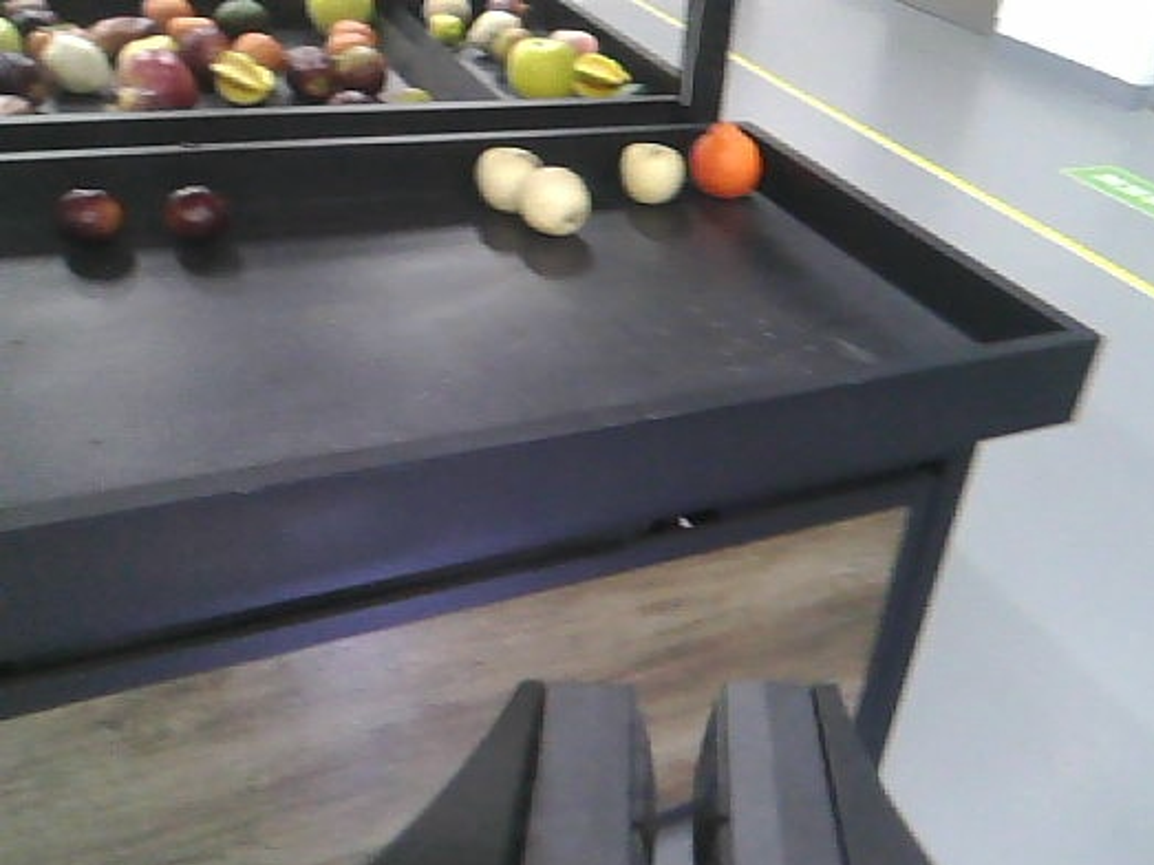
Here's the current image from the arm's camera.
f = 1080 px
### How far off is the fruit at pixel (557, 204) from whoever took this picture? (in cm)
126.9 cm

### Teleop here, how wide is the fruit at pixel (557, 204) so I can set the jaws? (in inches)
3.2 in

